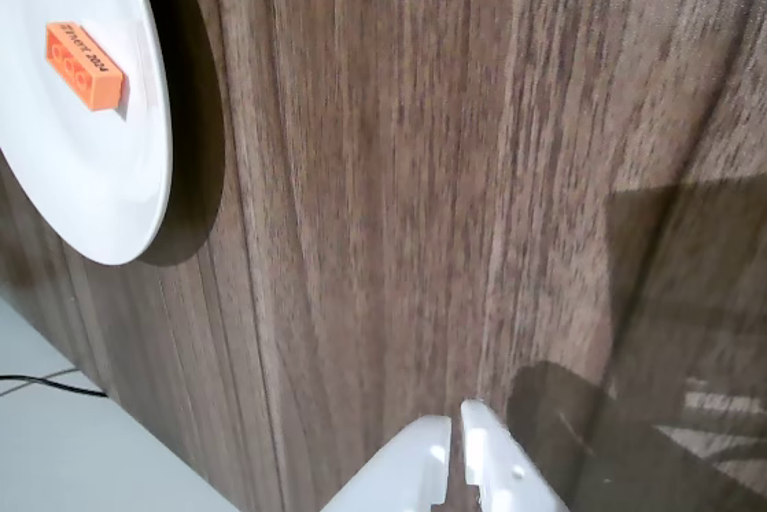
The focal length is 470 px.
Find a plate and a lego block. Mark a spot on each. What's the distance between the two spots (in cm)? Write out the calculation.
Plate: pixel (92, 170), depth ≈ 24.5 cm
Lego block: pixel (77, 58), depth ≈ 19.0 cm
Offset in the image plane ≈ 4.6 cm
Depth offset = 24.5 - 19.0 = 5.5 cm
Distance = sqrt(offset in the image plane^2 + depth offset^2) = sqrt(4.6^2 + 5.5^2) = 7.2 cm
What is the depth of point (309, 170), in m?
0.163
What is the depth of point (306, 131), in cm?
15.7
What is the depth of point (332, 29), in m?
0.137
